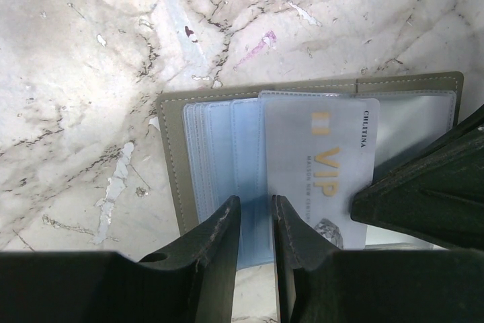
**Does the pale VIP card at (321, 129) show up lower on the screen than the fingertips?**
No.

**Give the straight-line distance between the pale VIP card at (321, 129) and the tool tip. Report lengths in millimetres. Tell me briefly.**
48 mm away.

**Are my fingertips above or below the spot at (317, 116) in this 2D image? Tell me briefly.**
In the 2D image, the fingertips are below the spot at (317, 116).

